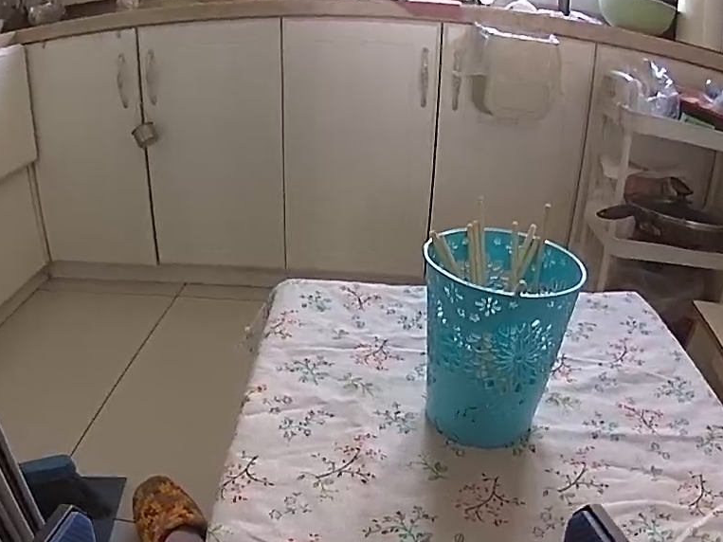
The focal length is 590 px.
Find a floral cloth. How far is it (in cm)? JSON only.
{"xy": [364, 541], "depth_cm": 40.8}
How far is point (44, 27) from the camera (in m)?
1.233
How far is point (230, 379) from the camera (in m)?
1.290
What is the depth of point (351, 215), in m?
1.462
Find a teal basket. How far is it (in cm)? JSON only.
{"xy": [490, 344], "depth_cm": 43.2}
